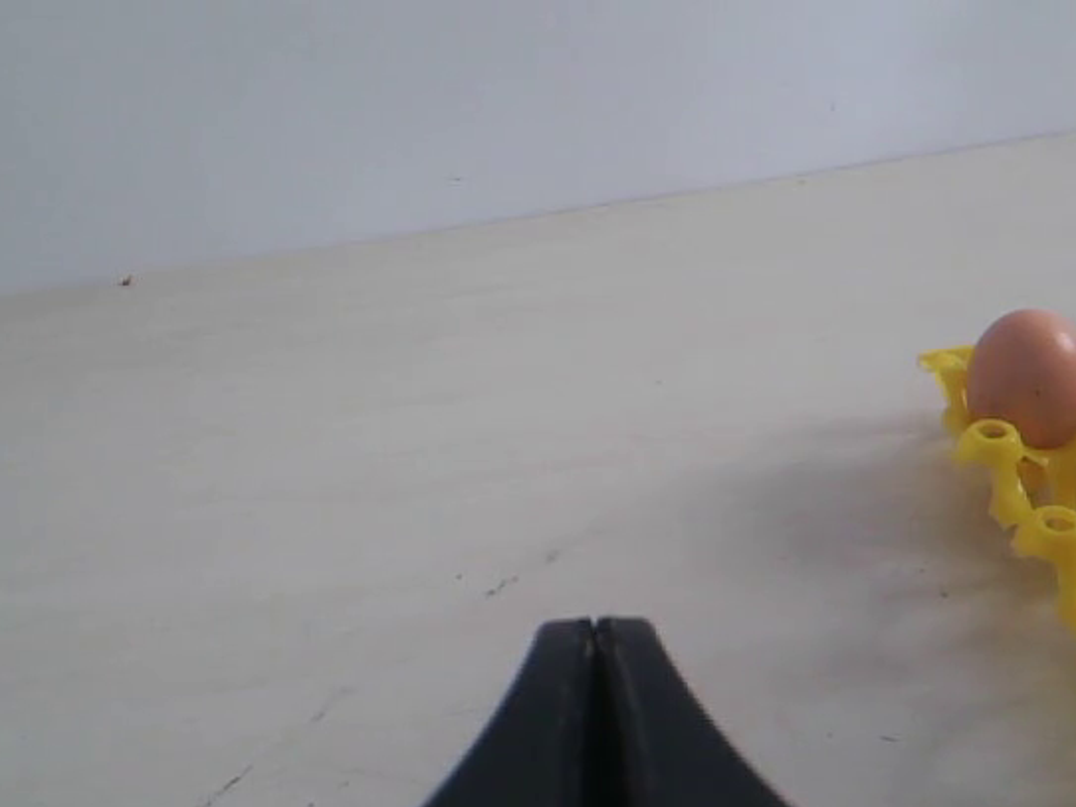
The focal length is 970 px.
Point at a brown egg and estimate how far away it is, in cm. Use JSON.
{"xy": [1029, 381], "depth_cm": 34.2}
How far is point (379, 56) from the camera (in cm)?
59.3
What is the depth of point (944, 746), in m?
0.292
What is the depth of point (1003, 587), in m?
0.338
